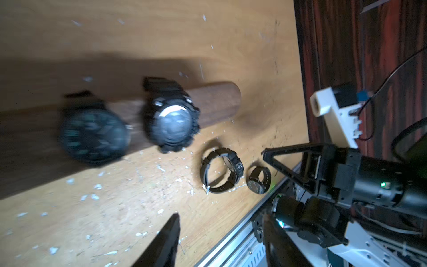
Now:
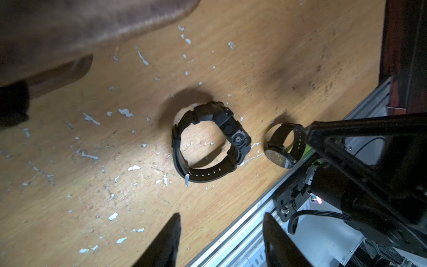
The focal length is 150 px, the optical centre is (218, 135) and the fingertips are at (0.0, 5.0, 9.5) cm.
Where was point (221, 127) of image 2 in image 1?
[231, 159]
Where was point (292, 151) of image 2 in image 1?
[263, 184]
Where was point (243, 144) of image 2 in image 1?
[241, 169]
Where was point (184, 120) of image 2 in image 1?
[211, 155]
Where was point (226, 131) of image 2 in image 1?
[234, 161]
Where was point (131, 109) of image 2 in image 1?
[185, 147]
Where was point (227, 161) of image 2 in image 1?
[228, 183]
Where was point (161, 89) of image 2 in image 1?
[200, 138]
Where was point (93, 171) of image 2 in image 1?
[160, 178]
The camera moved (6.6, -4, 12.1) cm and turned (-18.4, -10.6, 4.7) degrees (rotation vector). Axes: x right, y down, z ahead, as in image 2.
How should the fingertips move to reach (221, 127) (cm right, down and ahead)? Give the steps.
In image 1: (231, 159)
Lens distortion: small
With the camera's turn undone = (231, 159) rotated by (18.4, 10.6, -4.7) degrees = (260, 108)
Parallax in x = 260 - 221 = 39 px
Pixels from centre = 260 - 218 = 42 px
Depth = (focal length * move right - pixels from centre * move ahead) / parallax = (150 * 6.6 - 42 * 12.1) / 39 = (990 - 508.2) / 39 = 481.8 / 39 = 12.4 cm
Right of the camera = (x - centre x) * depth / focal length = (221 - 218) * 12.4 / 150 = 0.2 cm
Down from the camera = (y - centre y) * depth / focal length = (127 - 135) * 12.4 / 150 = -0.7 cm
From the fingertips = (right, down, depth) - fingertips = (0.2, -0.7, 12.4) - (0.0, 5.0, 9.5) = (0.2, -5.7, 2.9) cm
Is that point where the fingertips would close? no
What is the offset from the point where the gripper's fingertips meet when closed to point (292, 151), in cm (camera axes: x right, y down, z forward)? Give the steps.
In image 1: (263, 184)
Lens distortion: small, but non-square pixels can throw off triangulation
Depth ~ 24.4 cm
Right of the camera = (x - centre x) * depth / focal length = (292 - 218) * 24.4 / 150 = 12.0 cm
Down from the camera = (y - centre y) * depth / focal length = (151 - 135) * 24.4 / 150 = 2.6 cm
From the fingertips = (right, down, depth) - fingertips = (12.0, 2.6, 24.4) - (0.0, 5.0, 9.5) = (12.0, -2.4, 14.9) cm
Is that point where the fingertips would close? no
